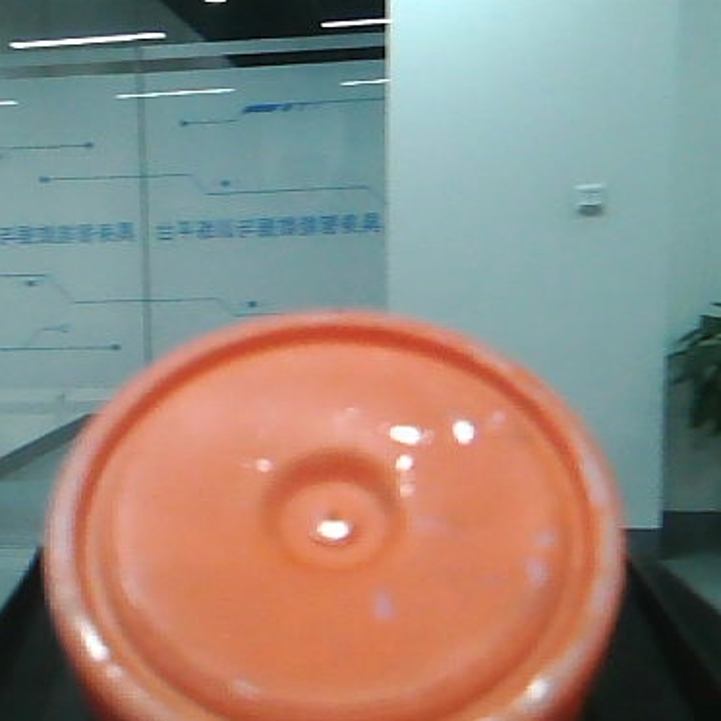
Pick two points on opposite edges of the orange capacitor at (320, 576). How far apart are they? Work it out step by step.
Real span ≈ 5.0 cm
Edge pixels: (45, 576), (623, 576)
Span in the image = 623 - 45 = 578 px
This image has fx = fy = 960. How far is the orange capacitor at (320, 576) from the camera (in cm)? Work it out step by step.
Distance from the camera = focal length · real span / span in the image = 960 · 5.0 / 578 = 8.3 cm
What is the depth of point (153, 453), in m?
0.090
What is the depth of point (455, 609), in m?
0.080
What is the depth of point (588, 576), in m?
0.082
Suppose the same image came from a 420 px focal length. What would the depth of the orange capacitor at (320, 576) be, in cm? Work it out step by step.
Distance from the camera = focal length · real span / span in the image = 420 · 5.0 / 578 = 3.6 cm
